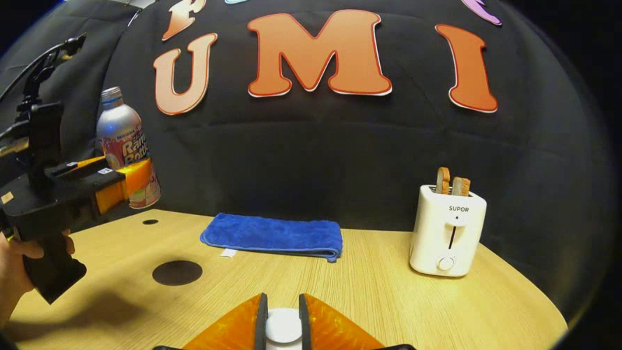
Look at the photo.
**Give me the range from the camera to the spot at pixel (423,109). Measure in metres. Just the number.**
0.490

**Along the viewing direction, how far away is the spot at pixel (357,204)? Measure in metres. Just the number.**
0.591

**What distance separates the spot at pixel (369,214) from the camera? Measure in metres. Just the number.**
0.589

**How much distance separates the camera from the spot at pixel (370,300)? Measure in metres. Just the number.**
0.277

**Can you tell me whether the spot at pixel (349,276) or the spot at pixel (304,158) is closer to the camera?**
spot at pixel (349,276)

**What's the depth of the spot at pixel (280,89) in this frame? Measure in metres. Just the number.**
0.557

